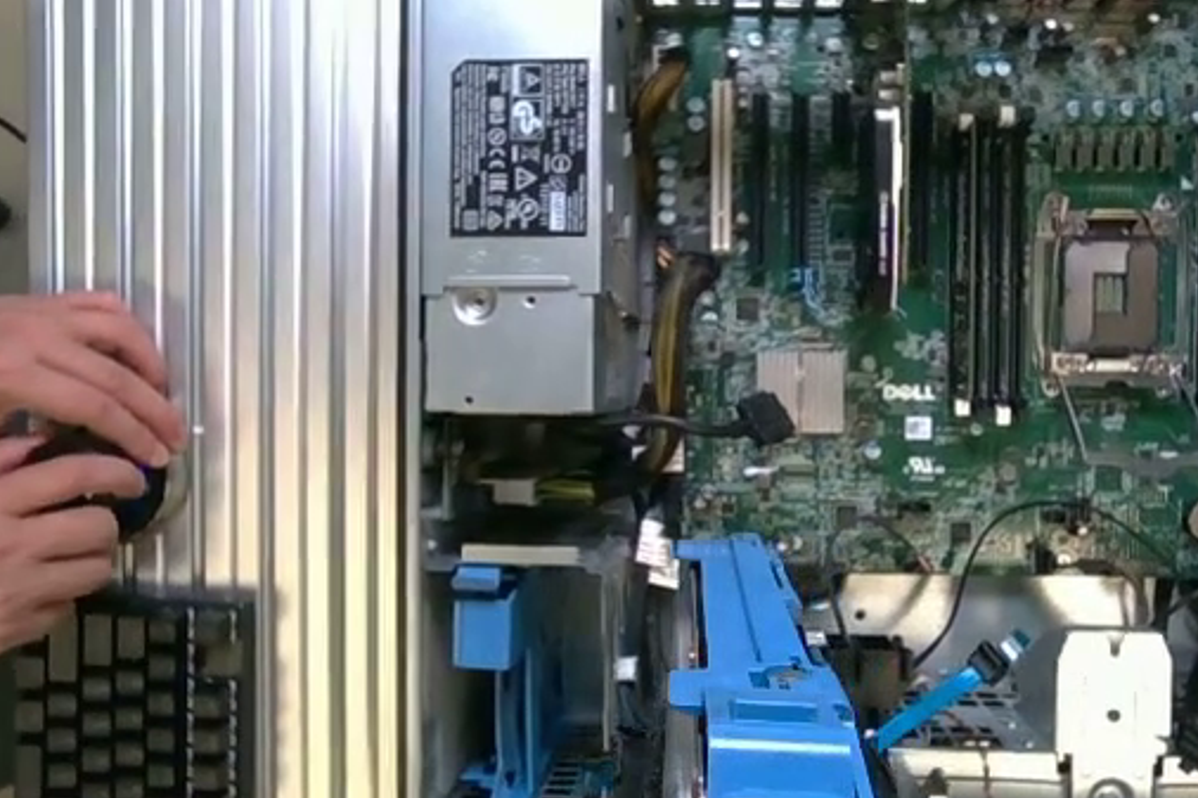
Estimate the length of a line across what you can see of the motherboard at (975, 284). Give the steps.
Real size ≈ 27.4 cm
Edge pixels: (975, 3), (975, 538)
Size in the image = 538 − 3 = 535 px
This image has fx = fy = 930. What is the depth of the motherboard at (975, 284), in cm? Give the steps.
Depth = focal length × real size / size in the image = 930 × 27.4 / 535 = 47.6 cm
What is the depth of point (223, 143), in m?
0.521
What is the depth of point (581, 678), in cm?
47.3
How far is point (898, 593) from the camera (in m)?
0.499
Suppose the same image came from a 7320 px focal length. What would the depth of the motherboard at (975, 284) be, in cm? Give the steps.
Depth = focal length × real size / size in the image = 7320 × 27.4 / 535 = 374.9 cm
